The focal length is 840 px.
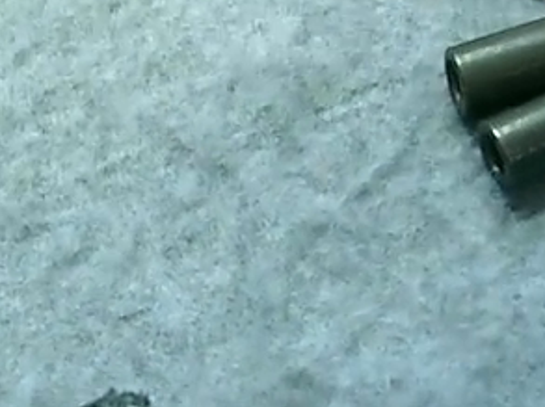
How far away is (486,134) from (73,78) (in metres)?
0.120

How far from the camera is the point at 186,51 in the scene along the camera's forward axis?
0.811ft

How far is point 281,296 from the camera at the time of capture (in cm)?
20.8

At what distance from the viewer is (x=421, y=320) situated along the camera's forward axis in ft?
0.652

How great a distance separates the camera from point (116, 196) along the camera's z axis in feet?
0.756

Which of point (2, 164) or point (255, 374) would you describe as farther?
point (2, 164)

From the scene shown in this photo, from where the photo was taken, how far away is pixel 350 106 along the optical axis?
22.8 centimetres

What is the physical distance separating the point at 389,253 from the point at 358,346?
2.4cm

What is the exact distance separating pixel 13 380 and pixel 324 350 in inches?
3.21

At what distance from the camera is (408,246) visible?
0.207 meters

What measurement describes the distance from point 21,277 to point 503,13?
0.145 meters

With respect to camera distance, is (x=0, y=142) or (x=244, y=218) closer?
(x=244, y=218)

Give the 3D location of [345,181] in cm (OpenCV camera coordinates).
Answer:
(1.8, -0.5, 21.8)

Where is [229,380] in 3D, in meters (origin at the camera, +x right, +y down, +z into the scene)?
(-0.010, 0.043, 0.200)

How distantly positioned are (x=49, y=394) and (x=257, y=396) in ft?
0.180

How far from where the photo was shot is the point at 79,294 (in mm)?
218

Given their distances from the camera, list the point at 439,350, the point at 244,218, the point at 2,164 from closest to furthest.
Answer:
the point at 439,350, the point at 244,218, the point at 2,164

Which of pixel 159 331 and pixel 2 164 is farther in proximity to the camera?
pixel 2 164

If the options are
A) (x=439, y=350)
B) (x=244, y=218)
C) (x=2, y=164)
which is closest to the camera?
(x=439, y=350)

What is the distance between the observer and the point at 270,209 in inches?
8.63

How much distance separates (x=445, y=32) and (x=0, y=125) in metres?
0.129

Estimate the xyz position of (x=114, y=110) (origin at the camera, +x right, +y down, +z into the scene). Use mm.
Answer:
(-46, -27, 243)

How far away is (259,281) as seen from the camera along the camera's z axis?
21.0 centimetres
